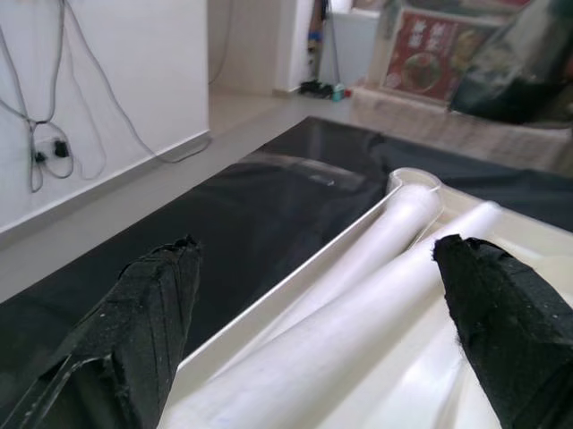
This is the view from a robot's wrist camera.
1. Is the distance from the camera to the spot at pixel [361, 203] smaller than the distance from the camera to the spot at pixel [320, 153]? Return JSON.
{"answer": true}
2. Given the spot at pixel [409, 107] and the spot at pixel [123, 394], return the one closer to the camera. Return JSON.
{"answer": "spot at pixel [123, 394]"}
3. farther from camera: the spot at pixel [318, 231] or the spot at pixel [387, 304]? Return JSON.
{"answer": "spot at pixel [318, 231]"}
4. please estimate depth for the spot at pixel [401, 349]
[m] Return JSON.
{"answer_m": 0.223}
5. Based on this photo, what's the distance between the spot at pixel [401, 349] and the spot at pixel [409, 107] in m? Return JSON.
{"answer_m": 0.808}
